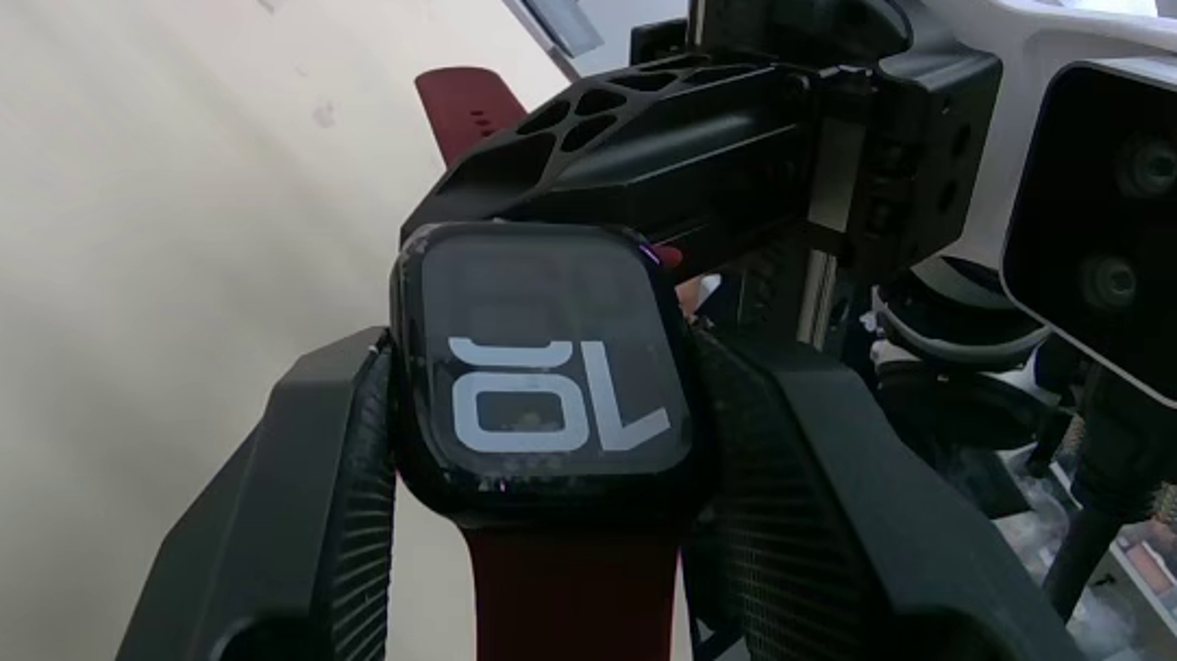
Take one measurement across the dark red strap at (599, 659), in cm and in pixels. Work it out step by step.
True size: about 1.9 cm
Edge pixels: (477, 659), (668, 659)
Size in pixels = 668 - 477 = 191 px
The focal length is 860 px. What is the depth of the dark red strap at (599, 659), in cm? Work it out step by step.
Depth = focal length * true size / size in pixels = 860 * 1.9 / 191 = 8.6 cm
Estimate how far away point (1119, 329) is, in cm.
11.8
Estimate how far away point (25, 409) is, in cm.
15.2
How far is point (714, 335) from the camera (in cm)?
9.3
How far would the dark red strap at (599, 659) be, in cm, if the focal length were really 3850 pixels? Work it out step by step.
Depth = focal length * true size / size in pixels = 3850 * 1.9 / 191 = 38.3 cm
